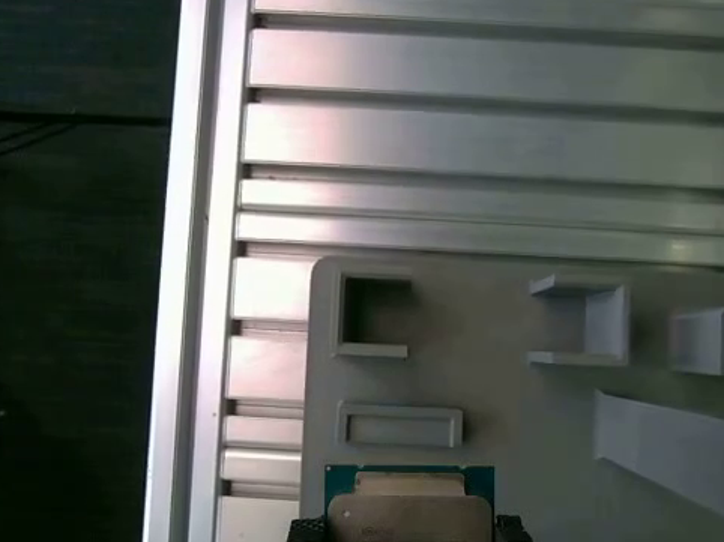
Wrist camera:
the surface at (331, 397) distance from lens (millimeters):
286
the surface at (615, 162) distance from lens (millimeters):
304
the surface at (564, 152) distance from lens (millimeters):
305
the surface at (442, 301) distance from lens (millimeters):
292
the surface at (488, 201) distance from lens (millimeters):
304
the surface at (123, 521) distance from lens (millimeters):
1097
